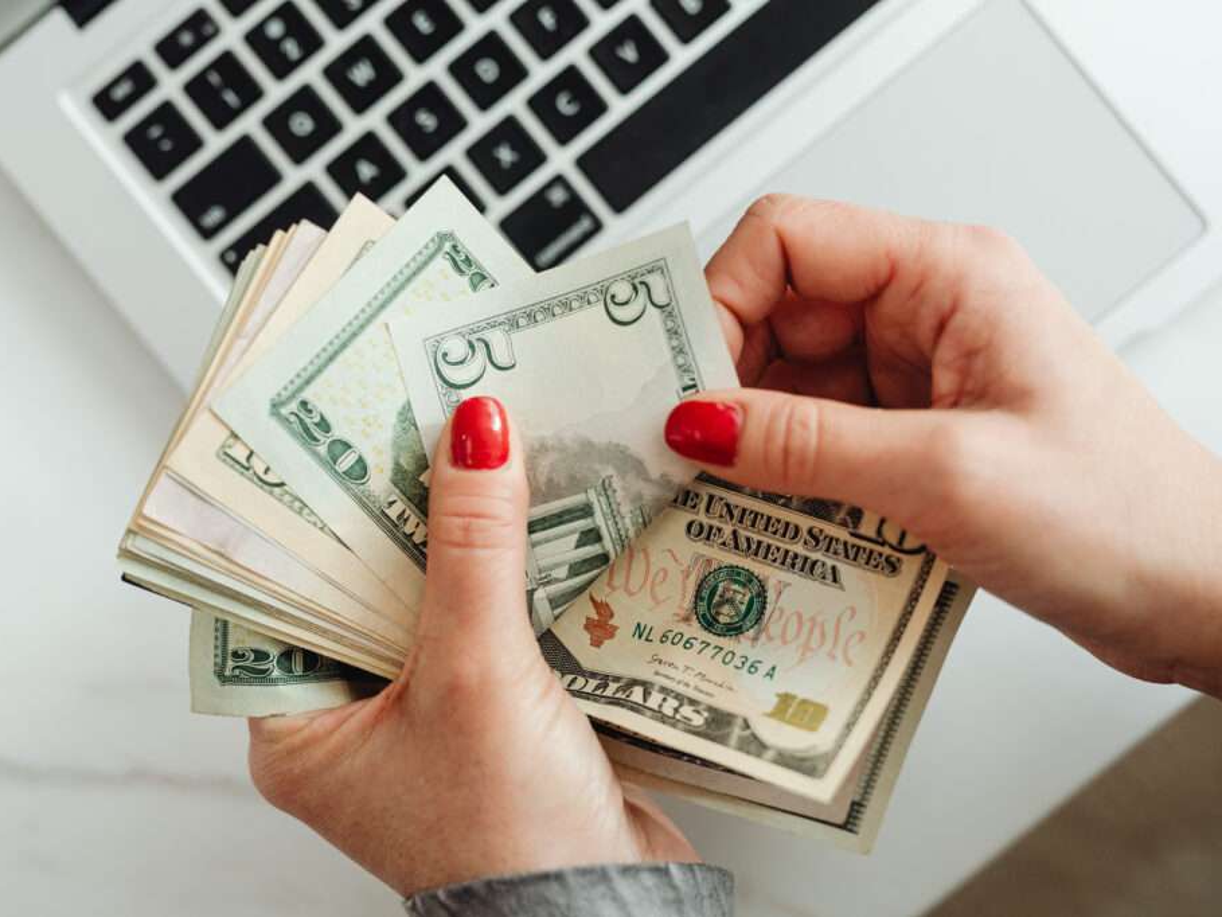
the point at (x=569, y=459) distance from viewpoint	34 cm
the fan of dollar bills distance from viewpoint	34 cm
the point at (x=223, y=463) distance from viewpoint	33 cm
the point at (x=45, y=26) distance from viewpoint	36 cm
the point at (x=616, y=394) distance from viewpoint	34 cm
